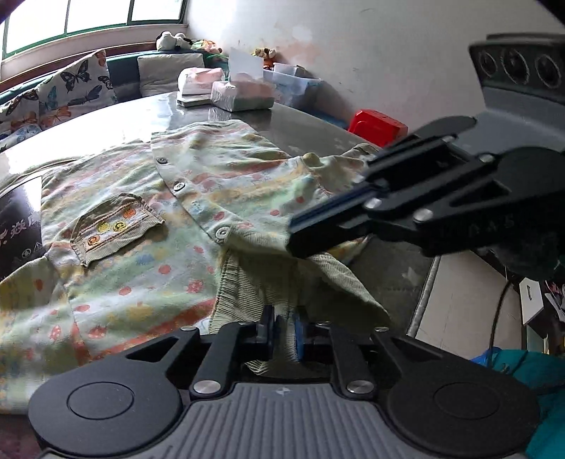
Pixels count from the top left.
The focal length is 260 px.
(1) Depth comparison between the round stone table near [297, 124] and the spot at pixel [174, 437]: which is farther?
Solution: It's the round stone table near [297, 124].
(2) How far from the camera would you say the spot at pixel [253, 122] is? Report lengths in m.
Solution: 0.458 metres, roughly.
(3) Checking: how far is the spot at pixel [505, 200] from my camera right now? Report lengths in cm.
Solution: It's roughly 6.8 centimetres from the lens.
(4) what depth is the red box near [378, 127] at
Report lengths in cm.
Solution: That's 129.8 centimetres.
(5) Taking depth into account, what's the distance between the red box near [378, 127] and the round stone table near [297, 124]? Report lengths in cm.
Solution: About 103.1 centimetres.
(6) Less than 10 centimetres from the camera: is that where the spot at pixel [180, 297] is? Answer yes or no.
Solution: No
